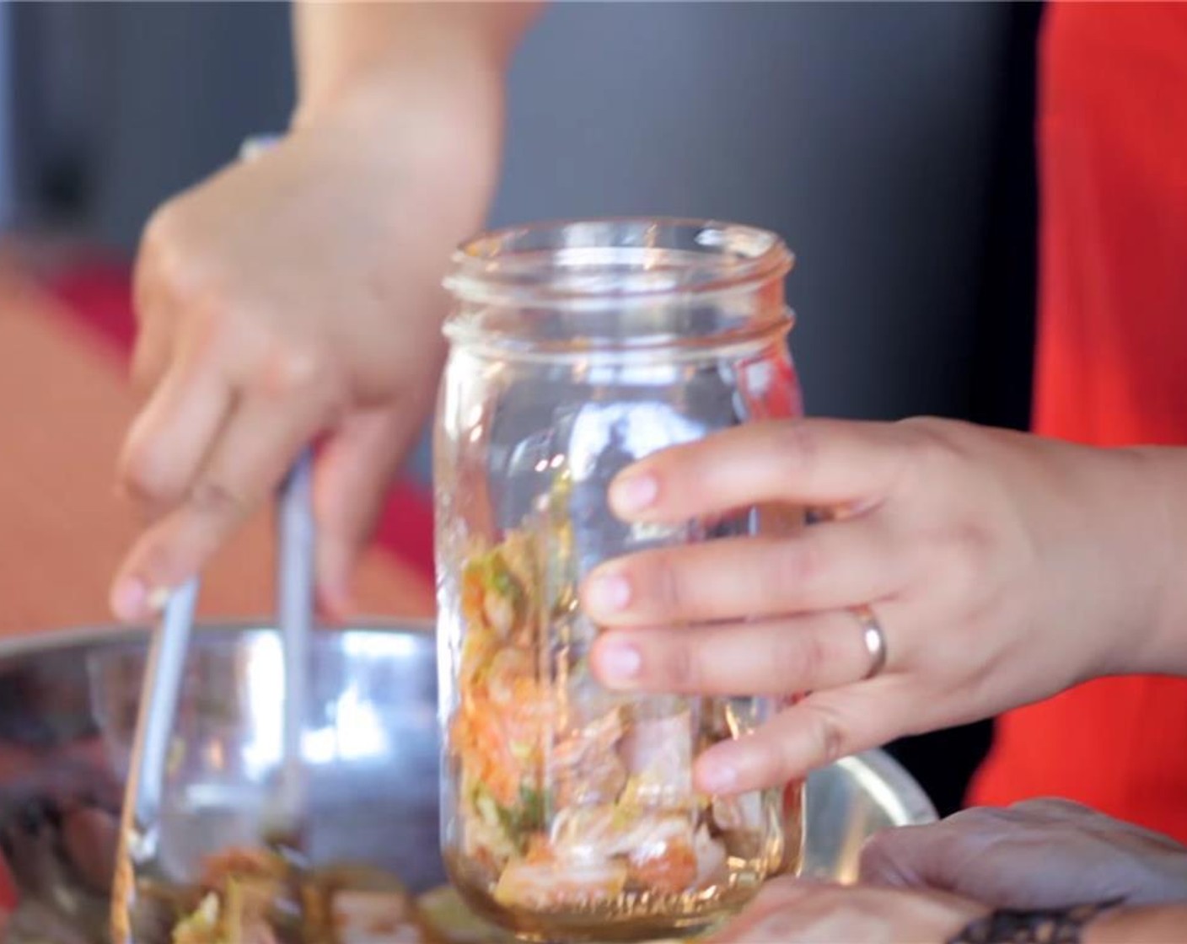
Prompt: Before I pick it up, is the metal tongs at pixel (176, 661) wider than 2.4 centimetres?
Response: Yep

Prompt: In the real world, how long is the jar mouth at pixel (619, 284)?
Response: 83 millimetres

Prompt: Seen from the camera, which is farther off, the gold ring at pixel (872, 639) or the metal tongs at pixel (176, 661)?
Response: The metal tongs

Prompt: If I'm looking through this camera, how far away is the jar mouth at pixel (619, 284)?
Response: 659 millimetres

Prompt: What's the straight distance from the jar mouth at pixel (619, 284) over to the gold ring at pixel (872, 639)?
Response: 104 millimetres

